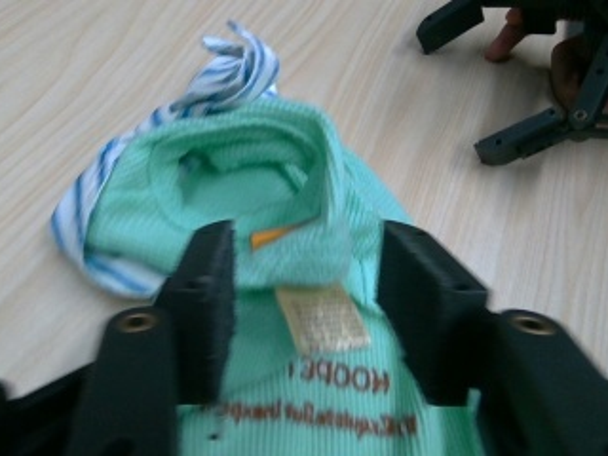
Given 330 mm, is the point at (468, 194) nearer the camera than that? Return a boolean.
True
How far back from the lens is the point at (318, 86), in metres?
0.252 m
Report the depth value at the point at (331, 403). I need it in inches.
6.4 in
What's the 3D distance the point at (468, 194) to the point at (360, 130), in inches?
2.7 in
